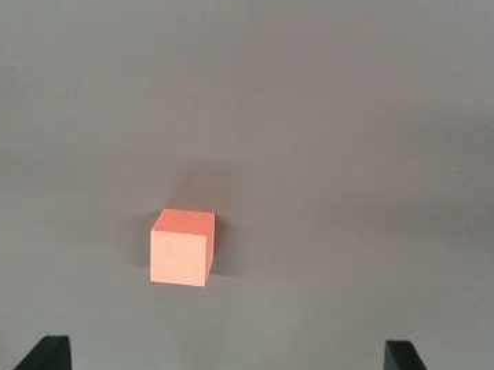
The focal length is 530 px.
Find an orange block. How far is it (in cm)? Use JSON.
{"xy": [183, 235], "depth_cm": 56.4}
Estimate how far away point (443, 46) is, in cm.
54.2
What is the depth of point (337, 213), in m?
0.608
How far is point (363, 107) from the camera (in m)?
0.567
